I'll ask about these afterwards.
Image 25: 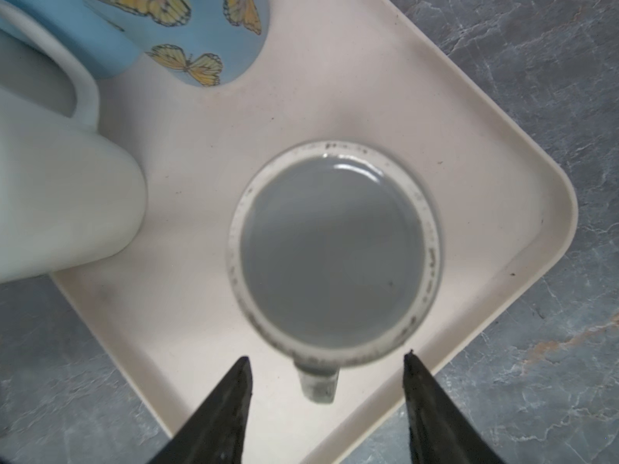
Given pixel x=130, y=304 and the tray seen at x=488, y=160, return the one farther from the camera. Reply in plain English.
Pixel x=130, y=304 sits farther back.
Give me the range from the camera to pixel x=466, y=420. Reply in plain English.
Maybe 6.6 centimetres.
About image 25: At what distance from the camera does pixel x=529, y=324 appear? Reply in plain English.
Roughly 14.6 centimetres from the viewpoint.
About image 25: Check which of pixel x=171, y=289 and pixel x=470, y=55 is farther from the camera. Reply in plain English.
Pixel x=171, y=289 sits farther back.
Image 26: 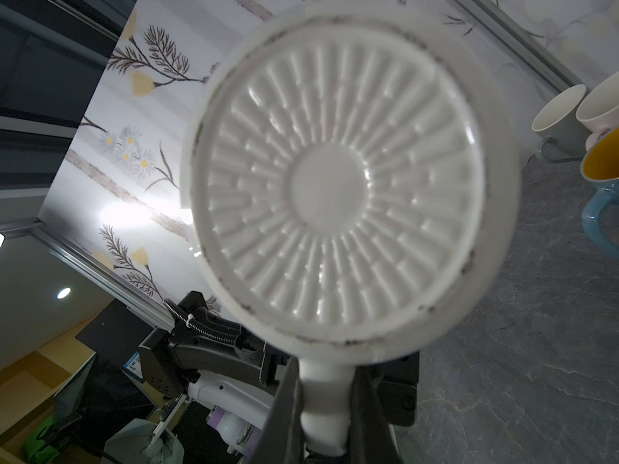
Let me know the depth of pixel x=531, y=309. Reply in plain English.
The depth is 35.5 centimetres.
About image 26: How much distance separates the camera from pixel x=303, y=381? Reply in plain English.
Roughly 7.5 centimetres from the viewpoint.
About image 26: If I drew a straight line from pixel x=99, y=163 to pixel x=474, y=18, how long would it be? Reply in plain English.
Looks like 97.8 centimetres.
